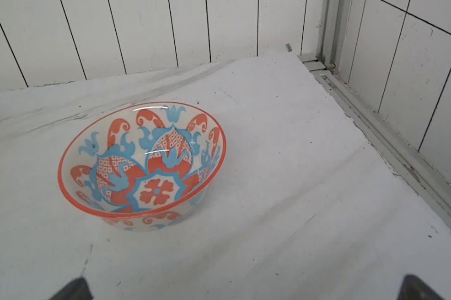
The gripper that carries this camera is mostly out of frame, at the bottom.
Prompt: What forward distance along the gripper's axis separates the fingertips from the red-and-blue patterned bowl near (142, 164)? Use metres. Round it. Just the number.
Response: 0.17

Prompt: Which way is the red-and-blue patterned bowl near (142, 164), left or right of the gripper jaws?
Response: left

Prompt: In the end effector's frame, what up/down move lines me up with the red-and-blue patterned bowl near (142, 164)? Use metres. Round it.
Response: down 0.07

